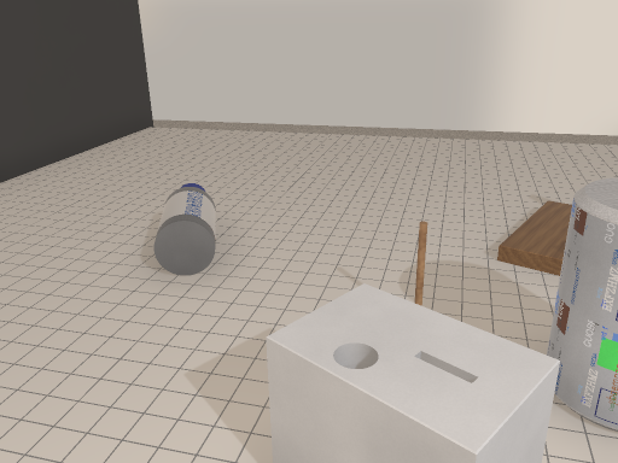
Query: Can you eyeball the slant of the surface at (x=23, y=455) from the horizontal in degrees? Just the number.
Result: 0
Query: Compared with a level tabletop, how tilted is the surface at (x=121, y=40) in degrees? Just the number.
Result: 90
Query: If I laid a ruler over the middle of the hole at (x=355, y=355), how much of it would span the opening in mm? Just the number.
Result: 16
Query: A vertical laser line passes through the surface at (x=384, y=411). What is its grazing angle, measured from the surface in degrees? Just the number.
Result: 1
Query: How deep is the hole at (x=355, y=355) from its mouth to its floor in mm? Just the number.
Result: 10
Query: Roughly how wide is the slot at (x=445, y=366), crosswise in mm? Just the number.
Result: 5
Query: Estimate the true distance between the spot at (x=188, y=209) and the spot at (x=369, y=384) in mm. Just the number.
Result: 290
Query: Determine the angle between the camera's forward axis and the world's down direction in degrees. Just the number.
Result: 68
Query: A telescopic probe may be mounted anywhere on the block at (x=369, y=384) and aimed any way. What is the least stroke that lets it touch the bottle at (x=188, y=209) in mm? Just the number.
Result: 193
